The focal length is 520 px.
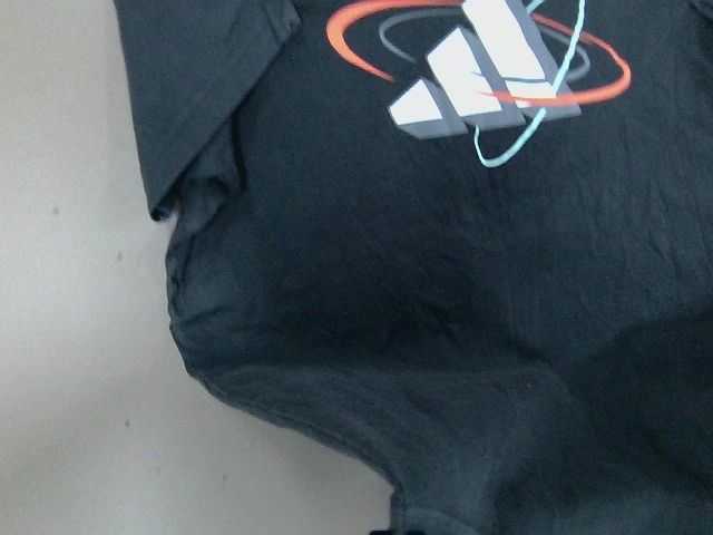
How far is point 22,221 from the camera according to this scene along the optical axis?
32.0 cm

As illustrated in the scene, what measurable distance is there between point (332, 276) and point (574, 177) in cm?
21.7

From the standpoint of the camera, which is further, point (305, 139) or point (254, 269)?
point (305, 139)

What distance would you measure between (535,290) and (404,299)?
0.333 ft

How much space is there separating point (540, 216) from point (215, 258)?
246 millimetres

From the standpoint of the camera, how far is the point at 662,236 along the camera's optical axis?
42.9 cm

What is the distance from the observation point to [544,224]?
0.40 metres

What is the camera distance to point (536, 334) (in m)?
0.38

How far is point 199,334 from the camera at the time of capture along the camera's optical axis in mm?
324

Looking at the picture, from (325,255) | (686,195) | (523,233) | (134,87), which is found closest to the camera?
(134,87)

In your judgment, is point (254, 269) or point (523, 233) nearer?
point (254, 269)

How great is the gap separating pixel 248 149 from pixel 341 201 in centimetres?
7.2

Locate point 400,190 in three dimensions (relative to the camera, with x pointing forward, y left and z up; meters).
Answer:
(0.378, -0.032, 0.059)

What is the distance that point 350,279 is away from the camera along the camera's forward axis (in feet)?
1.18

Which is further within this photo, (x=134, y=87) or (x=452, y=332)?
(x=452, y=332)

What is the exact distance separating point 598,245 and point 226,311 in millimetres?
292

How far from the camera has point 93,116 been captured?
0.33 meters

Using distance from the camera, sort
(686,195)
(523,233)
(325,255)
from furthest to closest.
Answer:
(686,195)
(523,233)
(325,255)

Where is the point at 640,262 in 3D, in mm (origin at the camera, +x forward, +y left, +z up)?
(419, -229, 7)

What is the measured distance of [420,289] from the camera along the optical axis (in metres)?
0.37

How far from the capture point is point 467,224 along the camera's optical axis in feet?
1.27

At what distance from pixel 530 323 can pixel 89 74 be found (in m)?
0.34

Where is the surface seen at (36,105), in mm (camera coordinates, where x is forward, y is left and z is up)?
(327, 203, 105)
